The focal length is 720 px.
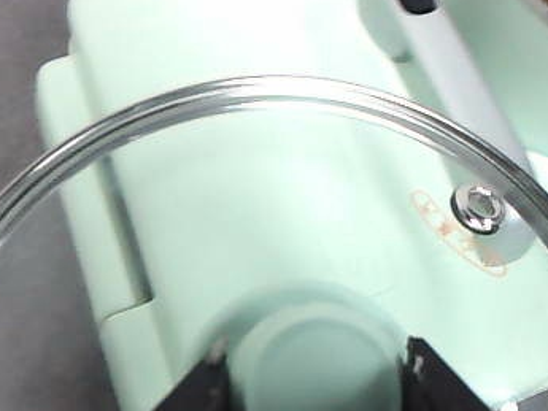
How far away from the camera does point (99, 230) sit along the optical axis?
12.42 inches

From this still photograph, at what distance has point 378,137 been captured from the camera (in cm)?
32.0

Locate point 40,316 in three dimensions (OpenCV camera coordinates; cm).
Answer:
(-11.6, 5.6, 37.1)

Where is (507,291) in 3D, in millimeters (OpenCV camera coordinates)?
(98, 36, 300)

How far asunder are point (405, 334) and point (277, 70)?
0.136 meters

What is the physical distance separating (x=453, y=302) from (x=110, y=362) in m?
0.141

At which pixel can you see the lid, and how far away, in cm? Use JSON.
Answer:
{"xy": [37, 275], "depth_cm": 38.0}

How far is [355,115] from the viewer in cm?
17.3

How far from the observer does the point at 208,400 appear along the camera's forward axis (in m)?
0.102

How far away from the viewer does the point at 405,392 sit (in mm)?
111

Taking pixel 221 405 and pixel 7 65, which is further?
pixel 7 65

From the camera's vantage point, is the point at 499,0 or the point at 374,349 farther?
the point at 499,0

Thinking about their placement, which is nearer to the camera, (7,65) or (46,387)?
(46,387)

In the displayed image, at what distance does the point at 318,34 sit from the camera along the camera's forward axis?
0.349 m

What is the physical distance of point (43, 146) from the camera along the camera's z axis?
410 mm

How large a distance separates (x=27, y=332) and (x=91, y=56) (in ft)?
0.461

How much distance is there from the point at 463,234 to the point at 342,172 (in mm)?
59

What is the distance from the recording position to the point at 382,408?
0.357 ft
